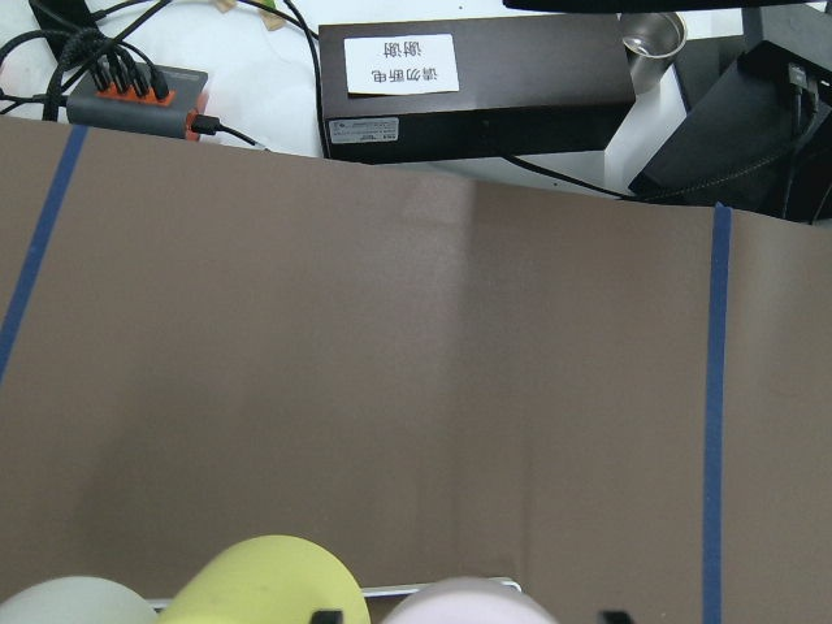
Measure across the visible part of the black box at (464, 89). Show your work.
Actual span ≈ 22.4 cm
Endpoints: (323, 95), (631, 82)
Span in pixels = √((631 - 323)² + (95 - 82)²) = 308 px
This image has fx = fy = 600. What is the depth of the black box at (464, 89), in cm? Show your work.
Distance = focal length × actual span / span in pixels = 600 × 22.4 / 308 = 43.6 cm
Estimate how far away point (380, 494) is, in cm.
32.1
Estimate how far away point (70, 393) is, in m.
0.329
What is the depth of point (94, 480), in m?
0.317
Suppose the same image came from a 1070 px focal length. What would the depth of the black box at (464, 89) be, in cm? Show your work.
Distance = focal length × actual span / span in pixels = 1070 × 22.4 / 308 = 77.8 cm
